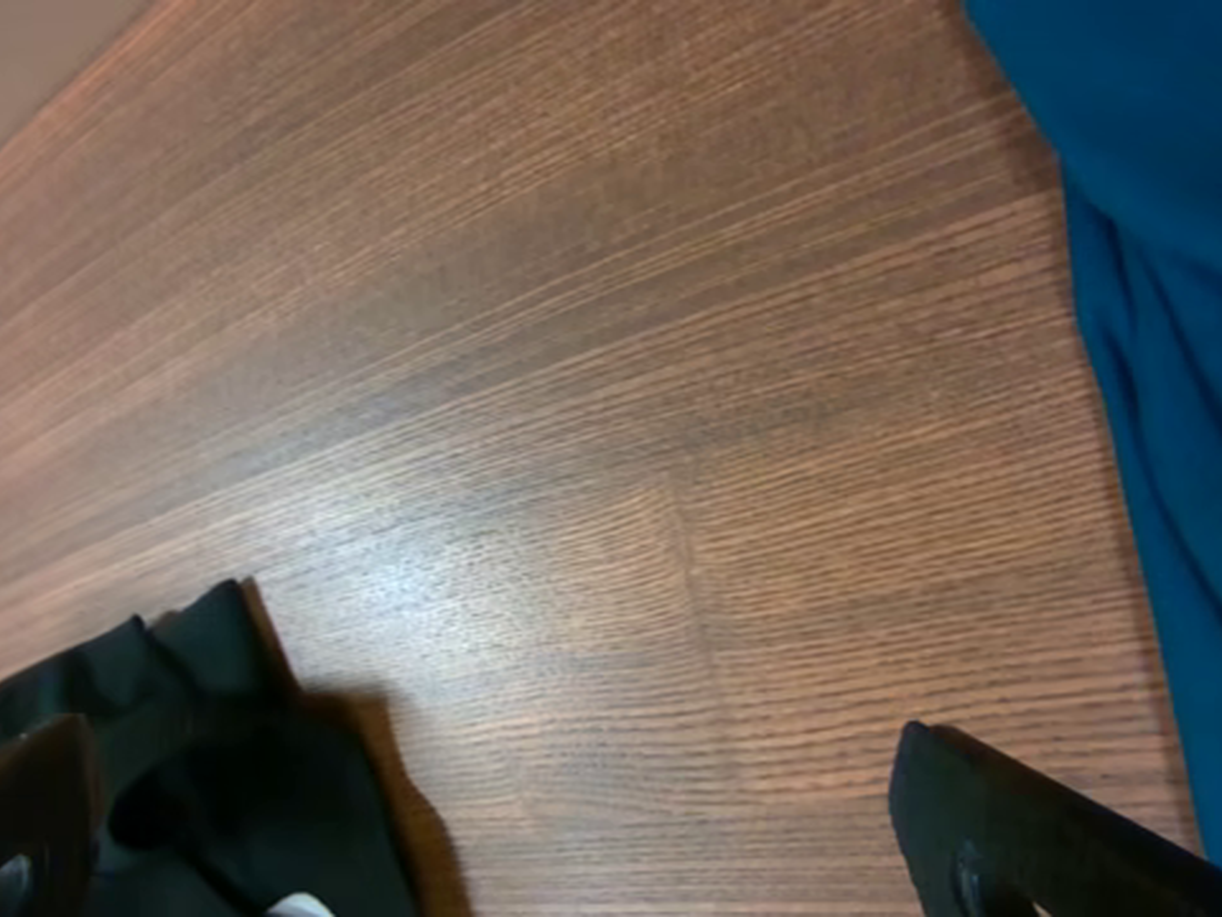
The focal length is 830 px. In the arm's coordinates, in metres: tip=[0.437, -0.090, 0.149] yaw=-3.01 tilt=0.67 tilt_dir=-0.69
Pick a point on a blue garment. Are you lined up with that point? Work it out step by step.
Blue garment: pixel (1174, 87)
Going straight down, the gripper lands at: (778, 601)
Offset right in the picture ≈ 0.089 m
Offset up in the picture ≈ 0.119 m
Picture right, in the arm's axes = (cos(yaw), sin(yaw)) = (cos(-3.01), sin(-3.01)) = (-0.991, -0.131)
Picture up, in the arm's axes = (-sin(yaw), cos(yaw)) = (0.131, -0.991)
Move = offset right × picture right + offset up × picture up = 0.089 × (-0.991, -0.131) + 0.119 × (0.131, -0.991) = (-0.073, -0.130) m
New position = tip + move = (0.437, -0.090) + (-0.073, -0.130) = (0.364, -0.220) m
Distance to move = √((-0.073)² + (-0.130)²) = 0.149 m
Lined up (within 0.02 m)? 0.149 ≥ 0.02, so no
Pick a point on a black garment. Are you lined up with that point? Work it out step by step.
Black garment: pixel (248, 824)
Going straight down, the gripper lands at: (778, 601)
Offset right in the picture ≈ -0.179 m
Offset up in the picture ≈ -0.088 m
Picture right, in the arm's axes = (cos(yaw), sin(yaw)) = (cos(-3.01), sin(-3.01)) = (-0.991, -0.131)
Picture up, in the arm's axes = (-sin(yaw), cos(yaw)) = (0.131, -0.991)
Move = offset right × picture right + offset up × picture up = -0.179 × (-0.991, -0.131) + (-0.088) × (0.131, -0.991) = (0.166, 0.111) m
New position = tip + move = (0.437, -0.090) + (0.166, 0.111) = (0.603, 0.021) m
Distance to move = √(0.166² + 0.111²) = 0.200 m
Lined up (within 0.02 m)? 0.200 ≥ 0.02, so no
